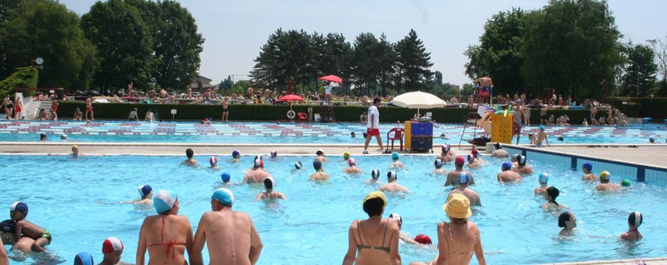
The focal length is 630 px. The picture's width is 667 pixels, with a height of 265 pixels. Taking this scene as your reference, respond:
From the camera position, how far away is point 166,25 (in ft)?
219

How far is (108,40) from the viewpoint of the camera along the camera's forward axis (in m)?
56.3

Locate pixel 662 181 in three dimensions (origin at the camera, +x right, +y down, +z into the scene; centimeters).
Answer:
(687, 103, 1309)

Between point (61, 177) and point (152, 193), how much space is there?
3860 mm

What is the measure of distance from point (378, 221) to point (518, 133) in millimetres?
15687

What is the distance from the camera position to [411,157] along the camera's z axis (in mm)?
16750

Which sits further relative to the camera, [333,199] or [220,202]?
[333,199]

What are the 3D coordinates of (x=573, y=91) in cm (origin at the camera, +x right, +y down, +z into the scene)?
(1952, -331, 5097)

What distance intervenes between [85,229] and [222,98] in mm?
31122

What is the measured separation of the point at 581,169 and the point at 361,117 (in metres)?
19.9

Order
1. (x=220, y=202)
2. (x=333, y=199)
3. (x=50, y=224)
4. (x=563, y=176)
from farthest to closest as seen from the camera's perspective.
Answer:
(x=563, y=176) > (x=333, y=199) > (x=50, y=224) > (x=220, y=202)

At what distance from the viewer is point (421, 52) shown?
70.8 m

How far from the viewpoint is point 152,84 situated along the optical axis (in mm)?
62250

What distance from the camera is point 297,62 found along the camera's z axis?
7019cm

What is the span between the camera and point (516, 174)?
13.1 meters

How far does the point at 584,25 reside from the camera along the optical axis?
160 ft

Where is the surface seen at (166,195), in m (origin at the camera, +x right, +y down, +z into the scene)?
(-1.20, 0.46, 4.52)

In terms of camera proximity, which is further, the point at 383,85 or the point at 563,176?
the point at 383,85

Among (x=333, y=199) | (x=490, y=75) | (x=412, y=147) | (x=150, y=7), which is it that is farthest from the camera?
(x=150, y=7)

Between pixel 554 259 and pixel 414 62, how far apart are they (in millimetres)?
63325

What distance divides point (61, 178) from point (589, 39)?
43254mm

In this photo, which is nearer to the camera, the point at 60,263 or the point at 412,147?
the point at 60,263

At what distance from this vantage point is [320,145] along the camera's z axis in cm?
1884
